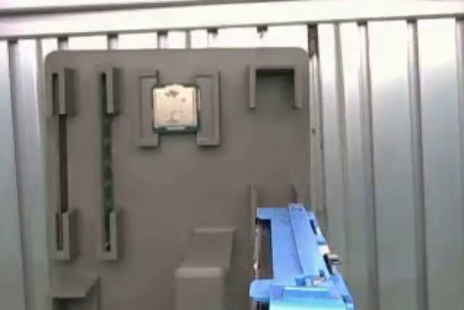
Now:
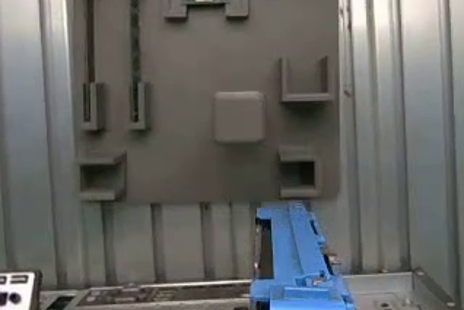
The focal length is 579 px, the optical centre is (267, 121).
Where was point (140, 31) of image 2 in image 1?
[113, 158]
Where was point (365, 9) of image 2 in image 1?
[337, 130]
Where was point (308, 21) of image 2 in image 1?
[280, 145]
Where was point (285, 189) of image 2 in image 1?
out of view
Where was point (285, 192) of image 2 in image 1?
out of view
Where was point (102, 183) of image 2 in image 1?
out of view
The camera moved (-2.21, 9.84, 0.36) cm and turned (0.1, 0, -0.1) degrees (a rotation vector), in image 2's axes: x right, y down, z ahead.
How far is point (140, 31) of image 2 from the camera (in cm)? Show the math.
Same point in image 1: (113, 158)
Lens distortion: small
Corrected for the turn = (113, 158) rotated by (-0.1, 0, 0.1) degrees = (113, 159)
Shift in y = 159 − 31 = 128 px
Pixels from centre = 159 − 121 = 38 px
Depth = (focal length × move down − pixels from centre × move ahead) / shift = (579 × 9.84 − 38 × 0.36) / 128 = (5697.36 − 13.68) / 128 = 5683.68 / 128 = 44.4 cm
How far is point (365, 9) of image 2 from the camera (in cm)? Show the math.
Same point in image 1: (337, 130)
Lens distortion: small
Corrected for the turn = (337, 130) rotated by (-0.1, 0, 0.1) degrees = (337, 131)
Shift in y = 131 − 9 = 122 px
Pixels from centre = 131 − 121 = 10 px
Depth = (focal length × move down − pixels from centre × move ahead) / shift = (579 × 9.84 − 10 × 0.36) / 122 = (5697.36 − 3.6) / 122 = 5693.76 / 122 = 46.7 cm
